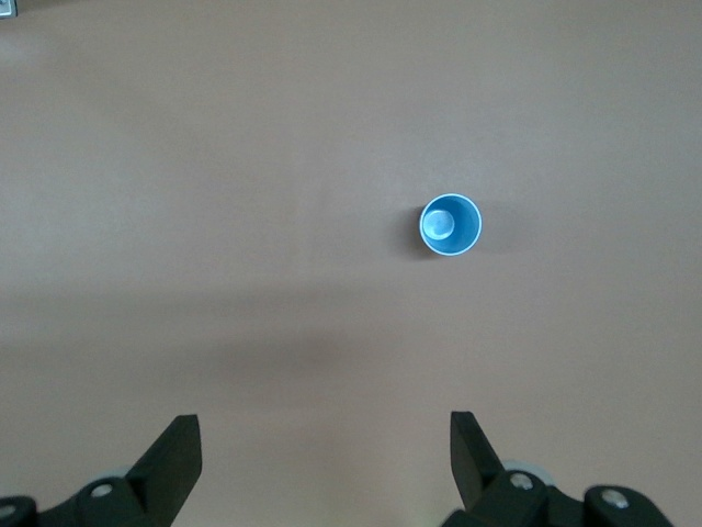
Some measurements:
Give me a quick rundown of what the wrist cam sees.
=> A single blue cup stands on a plain greyish-beige surface, seen from above. Two black gripper fingers reach in from the bottom edge, and a small part of a light-coloured object shows at the top left corner.
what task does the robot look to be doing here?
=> Probably picking up a cup
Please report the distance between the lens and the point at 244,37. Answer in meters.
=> Close to 0.634 metres.
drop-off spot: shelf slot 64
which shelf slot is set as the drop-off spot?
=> The drop-off spot is shelf slot 64.
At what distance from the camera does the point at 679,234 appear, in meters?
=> That's 0.628 metres.
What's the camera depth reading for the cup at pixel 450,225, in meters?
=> Somewhere near 0.633 metres.
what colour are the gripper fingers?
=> Black
